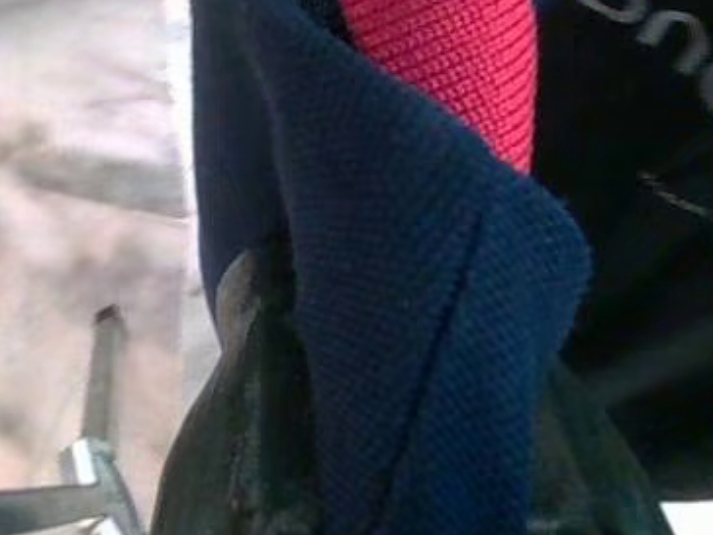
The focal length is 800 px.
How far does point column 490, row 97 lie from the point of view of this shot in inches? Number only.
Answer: 2.4
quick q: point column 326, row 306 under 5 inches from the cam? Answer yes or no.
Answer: Yes.
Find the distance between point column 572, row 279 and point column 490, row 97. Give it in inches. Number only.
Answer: 0.6
